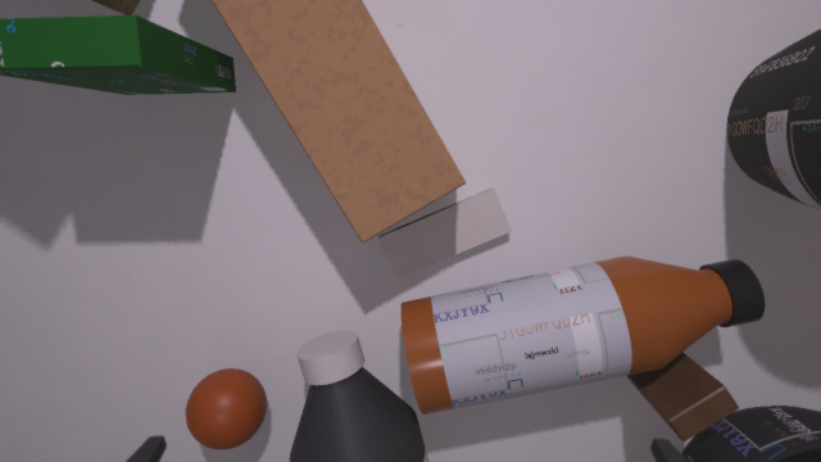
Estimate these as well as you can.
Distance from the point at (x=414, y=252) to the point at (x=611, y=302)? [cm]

9.5

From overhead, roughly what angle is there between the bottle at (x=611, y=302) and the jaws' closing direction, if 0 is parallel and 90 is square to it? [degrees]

13

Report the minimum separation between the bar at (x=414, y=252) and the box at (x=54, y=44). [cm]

10.1

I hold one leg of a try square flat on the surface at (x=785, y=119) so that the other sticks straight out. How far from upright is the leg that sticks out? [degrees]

83

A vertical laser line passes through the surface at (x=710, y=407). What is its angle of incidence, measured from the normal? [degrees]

1

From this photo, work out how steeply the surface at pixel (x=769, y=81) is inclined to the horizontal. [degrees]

80

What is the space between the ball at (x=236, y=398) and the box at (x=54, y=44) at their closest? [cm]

14.1

